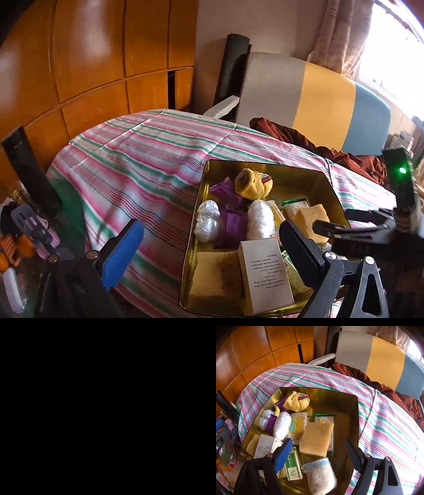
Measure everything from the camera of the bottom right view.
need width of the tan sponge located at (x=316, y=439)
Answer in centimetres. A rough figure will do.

Close to 5 cm.

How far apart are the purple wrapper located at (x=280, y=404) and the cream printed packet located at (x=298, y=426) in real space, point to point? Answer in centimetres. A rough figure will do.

Best guess: 10 cm.

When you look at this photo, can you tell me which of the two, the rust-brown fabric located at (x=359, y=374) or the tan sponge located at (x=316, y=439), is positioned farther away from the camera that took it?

the rust-brown fabric

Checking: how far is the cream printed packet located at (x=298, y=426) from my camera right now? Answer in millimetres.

Depth: 198 mm.

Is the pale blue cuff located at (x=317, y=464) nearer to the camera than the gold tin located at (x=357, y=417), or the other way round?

The pale blue cuff is closer.

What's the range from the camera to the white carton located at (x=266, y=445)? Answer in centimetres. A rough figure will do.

Maybe 14 cm.

